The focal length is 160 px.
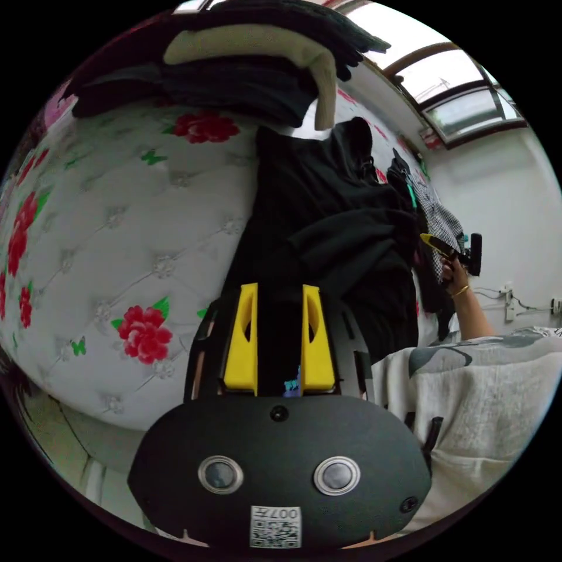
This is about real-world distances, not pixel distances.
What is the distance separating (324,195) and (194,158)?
281mm

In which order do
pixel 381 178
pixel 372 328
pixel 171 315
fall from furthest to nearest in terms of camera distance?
pixel 381 178, pixel 372 328, pixel 171 315

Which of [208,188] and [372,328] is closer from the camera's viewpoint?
[208,188]

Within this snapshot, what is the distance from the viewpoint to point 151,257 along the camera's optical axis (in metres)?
0.20

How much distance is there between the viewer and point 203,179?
24.5 centimetres

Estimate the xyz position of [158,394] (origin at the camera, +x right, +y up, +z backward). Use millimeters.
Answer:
(-193, -169, -175)

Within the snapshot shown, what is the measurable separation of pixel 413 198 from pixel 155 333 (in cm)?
107.2

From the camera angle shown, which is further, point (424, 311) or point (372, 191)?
point (424, 311)

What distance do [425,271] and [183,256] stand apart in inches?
33.46

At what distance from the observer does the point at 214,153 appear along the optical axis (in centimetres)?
25.7

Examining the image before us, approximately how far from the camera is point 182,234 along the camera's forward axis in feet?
0.74

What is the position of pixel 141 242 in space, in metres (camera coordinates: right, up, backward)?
(-0.222, 0.067, -0.195)

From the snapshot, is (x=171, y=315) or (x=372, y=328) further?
(x=372, y=328)

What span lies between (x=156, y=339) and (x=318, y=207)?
0.37 meters

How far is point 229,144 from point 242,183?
12.1 centimetres

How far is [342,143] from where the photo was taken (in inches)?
16.36

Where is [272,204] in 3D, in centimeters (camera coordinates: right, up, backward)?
(-1.9, 13.9, -26.0)

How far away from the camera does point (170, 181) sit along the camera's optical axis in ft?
0.71

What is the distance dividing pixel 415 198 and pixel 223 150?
87.7cm

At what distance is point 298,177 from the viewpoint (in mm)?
283

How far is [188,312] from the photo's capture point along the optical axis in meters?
0.22

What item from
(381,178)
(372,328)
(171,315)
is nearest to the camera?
(171,315)

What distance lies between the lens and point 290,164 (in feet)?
0.93
